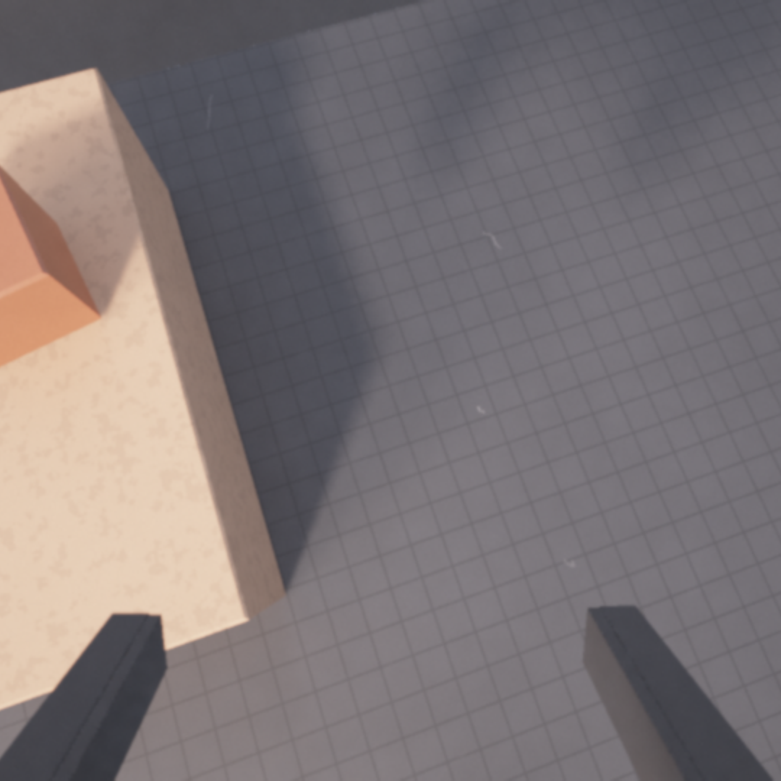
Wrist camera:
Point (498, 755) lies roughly 13.9 centimeters from the fingertips.
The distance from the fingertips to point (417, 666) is 12.4 centimeters.
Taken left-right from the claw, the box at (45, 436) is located 8.5 centimeters to the left.
